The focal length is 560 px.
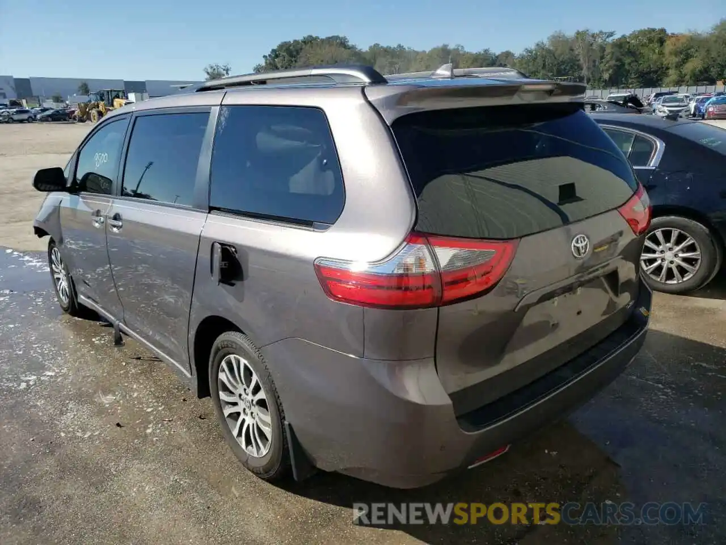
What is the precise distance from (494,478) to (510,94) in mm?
1847

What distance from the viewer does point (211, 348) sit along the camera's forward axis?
2.96 m

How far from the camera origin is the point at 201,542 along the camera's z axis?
2457 mm

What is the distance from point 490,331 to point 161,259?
1924mm

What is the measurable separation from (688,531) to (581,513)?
44cm

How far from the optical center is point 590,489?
106 inches

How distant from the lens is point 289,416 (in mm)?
2346

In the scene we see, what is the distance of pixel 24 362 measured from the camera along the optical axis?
14.2 ft

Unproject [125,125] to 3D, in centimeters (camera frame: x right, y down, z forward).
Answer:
(-161, -100, 377)

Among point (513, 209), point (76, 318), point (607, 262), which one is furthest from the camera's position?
point (76, 318)

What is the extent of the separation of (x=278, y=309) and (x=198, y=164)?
110 cm

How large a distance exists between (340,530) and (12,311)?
4474mm

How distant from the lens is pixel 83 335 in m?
4.83

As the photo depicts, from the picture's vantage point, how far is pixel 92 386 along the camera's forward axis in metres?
3.91

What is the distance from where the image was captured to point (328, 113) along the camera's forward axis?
226 centimetres

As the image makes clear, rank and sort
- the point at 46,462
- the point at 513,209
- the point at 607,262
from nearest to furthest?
the point at 513,209 → the point at 607,262 → the point at 46,462

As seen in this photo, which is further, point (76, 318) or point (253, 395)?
point (76, 318)

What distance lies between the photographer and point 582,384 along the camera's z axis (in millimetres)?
2439

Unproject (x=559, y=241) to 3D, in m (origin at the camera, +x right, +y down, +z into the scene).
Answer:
(0.79, -0.12, 2.24)

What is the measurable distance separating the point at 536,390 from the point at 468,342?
482 millimetres

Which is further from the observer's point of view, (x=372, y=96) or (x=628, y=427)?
(x=628, y=427)

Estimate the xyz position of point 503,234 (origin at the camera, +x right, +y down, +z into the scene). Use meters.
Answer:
(0.52, -0.14, 2.06)

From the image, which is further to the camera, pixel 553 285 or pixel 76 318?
pixel 76 318
